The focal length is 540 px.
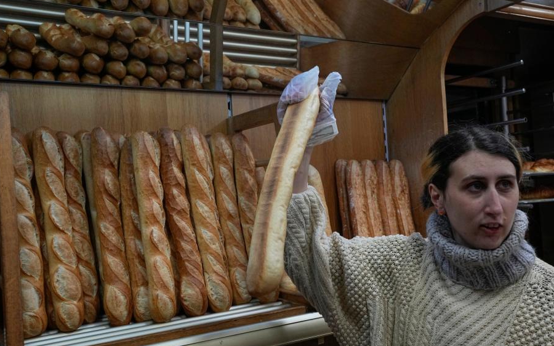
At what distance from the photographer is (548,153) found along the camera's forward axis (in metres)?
3.29

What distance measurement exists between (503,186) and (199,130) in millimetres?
1279

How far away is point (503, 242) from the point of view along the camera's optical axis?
1.28m

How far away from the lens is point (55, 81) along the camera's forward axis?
192 cm

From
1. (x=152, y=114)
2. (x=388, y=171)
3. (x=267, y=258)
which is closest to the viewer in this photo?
(x=267, y=258)

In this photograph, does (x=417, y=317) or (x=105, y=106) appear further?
(x=105, y=106)

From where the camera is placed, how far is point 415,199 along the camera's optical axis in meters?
2.65

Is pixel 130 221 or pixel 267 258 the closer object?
pixel 267 258

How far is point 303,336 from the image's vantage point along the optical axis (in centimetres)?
167

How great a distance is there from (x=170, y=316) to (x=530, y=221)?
2.50 meters

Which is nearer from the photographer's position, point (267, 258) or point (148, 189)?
point (267, 258)

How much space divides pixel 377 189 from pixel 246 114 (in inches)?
31.6

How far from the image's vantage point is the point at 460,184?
1.32 meters

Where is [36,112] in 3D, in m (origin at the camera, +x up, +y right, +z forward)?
(0.22, -0.87, 1.97)

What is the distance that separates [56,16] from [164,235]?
0.84m

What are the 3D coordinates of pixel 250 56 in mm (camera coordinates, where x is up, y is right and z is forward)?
(479, -111, 2242)

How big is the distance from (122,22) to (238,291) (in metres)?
1.02

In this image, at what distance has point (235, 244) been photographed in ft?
6.27

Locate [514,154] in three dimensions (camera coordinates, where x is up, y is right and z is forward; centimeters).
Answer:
(5, 59, 135)

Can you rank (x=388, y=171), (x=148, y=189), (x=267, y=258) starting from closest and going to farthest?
(x=267, y=258) → (x=148, y=189) → (x=388, y=171)

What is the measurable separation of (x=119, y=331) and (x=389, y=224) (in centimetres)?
137

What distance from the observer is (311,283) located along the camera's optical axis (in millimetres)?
1521

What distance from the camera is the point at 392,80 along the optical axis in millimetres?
2705
